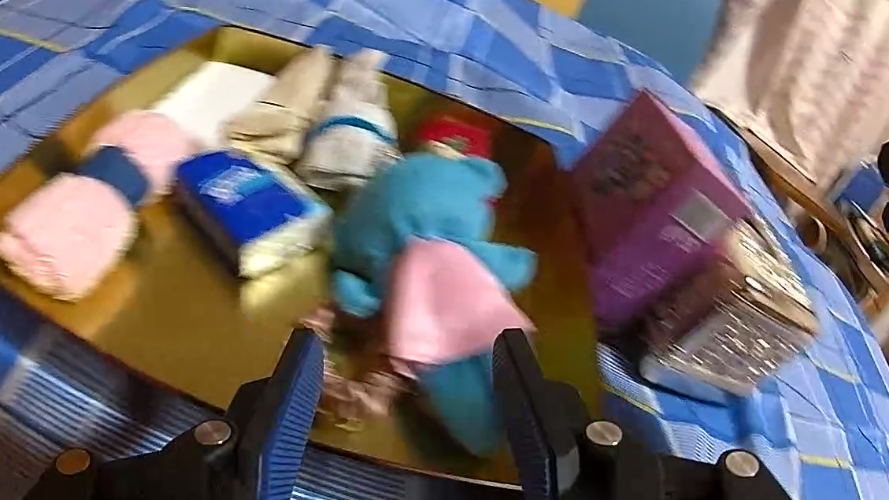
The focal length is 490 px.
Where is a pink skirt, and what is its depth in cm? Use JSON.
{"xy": [446, 310], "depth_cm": 20.2}
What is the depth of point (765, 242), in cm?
27.0
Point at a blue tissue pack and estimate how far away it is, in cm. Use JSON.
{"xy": [249, 212], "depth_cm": 22.2}
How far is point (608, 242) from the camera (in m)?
0.250
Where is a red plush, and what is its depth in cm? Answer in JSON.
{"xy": [453, 134], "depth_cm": 34.6}
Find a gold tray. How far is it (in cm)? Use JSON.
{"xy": [182, 323], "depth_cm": 19.6}
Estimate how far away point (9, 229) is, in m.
0.155
